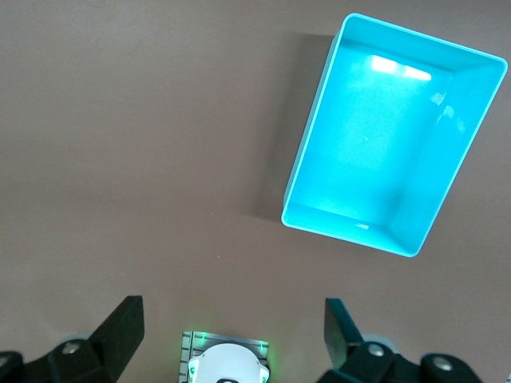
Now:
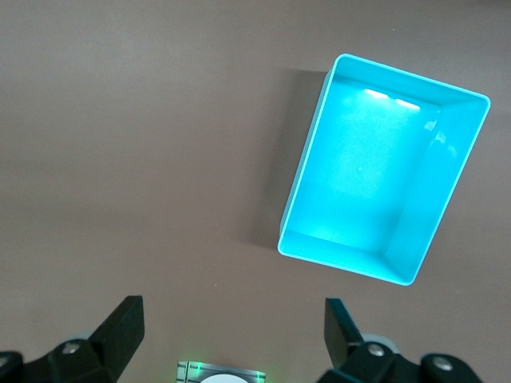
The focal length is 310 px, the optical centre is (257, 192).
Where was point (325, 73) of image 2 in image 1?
[332, 36]
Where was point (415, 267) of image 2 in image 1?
[420, 239]
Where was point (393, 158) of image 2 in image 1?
[401, 128]
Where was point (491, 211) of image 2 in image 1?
[500, 183]
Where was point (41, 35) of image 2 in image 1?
out of view
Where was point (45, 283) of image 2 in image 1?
[49, 256]
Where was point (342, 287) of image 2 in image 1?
[346, 259]
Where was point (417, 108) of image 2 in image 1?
[428, 76]
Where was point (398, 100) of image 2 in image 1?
[407, 68]
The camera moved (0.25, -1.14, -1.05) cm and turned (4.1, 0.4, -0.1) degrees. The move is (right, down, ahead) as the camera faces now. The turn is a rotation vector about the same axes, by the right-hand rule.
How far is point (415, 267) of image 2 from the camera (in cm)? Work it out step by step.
Match in image 1: (420, 239)
Lens distortion: small
Corrected for the turn = (420, 239) rotated by (-4.1, -0.4, 0.1) degrees = (419, 262)
Parallax in y = 262 - 267 = -5 px, too small to triangulate
Depth by eye ≈ 50.2 cm
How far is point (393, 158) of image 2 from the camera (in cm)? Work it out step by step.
Match in image 1: (401, 128)
Lens distortion: small
Corrected for the turn = (401, 128) rotated by (-4.1, -0.4, 0.1) degrees = (397, 151)
Parallax in y = 151 - 158 = -7 px, too small to triangulate
Depth by eye ≈ 56.7 cm
